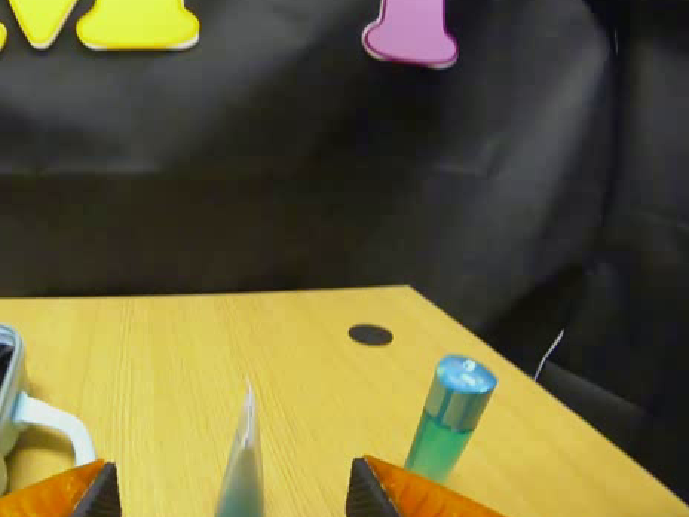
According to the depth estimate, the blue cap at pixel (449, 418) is 23.5 cm from the camera.
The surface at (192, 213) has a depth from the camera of 55.2 cm.
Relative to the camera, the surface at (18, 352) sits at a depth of 28.3 cm.
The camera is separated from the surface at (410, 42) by 57.8 cm.
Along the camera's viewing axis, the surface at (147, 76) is 47.1 cm out.
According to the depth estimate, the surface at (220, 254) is 58.8 cm from the camera.
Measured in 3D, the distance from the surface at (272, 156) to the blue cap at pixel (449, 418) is 43.2 cm.
